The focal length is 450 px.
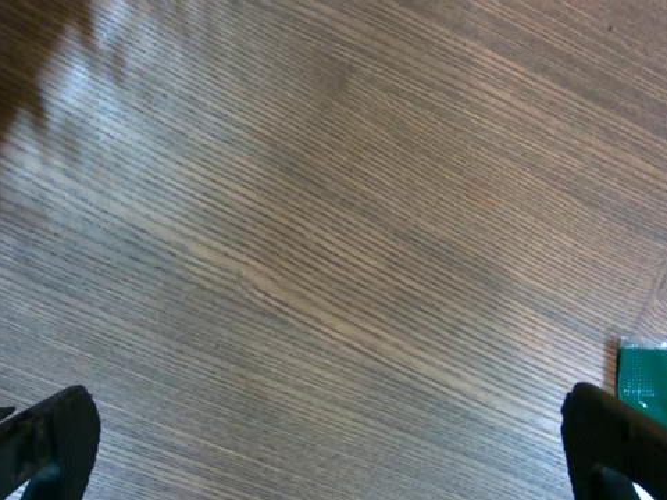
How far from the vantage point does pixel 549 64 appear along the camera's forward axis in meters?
0.193

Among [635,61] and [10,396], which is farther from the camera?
[635,61]

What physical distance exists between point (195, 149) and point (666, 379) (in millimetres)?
226

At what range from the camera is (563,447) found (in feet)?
0.289

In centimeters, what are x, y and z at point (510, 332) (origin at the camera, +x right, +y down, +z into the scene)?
(7.5, 3.5, 19.1)

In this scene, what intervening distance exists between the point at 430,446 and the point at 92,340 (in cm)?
14.0

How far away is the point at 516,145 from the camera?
0.627 feet

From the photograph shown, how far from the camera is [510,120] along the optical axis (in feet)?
0.626

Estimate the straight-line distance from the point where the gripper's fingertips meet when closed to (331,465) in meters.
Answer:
0.101

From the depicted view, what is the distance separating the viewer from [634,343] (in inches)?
7.83

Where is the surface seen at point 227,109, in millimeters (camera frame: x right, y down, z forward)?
(-41, -55, 175)

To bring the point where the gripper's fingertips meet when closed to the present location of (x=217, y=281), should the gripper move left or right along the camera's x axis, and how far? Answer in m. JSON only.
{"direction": "left", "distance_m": 0.044}

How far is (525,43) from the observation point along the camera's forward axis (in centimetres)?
19.2

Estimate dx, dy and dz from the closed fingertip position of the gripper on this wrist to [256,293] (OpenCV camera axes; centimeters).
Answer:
(-2.9, -1.7, 8.2)

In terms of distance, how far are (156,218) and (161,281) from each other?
0.024 m

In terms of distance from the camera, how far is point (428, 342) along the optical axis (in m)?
0.186

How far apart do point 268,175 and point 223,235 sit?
0.096ft

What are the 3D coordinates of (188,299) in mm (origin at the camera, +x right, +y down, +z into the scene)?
(-56, 19, 173)

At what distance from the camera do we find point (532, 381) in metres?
0.193

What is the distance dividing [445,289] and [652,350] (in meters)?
0.101

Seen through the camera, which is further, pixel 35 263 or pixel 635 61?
pixel 635 61

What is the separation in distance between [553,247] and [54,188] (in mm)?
202

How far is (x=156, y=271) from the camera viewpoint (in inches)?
6.76

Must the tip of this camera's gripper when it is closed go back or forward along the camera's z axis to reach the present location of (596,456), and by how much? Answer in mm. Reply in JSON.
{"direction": "back", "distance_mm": 17}

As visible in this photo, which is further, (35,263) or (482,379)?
(482,379)
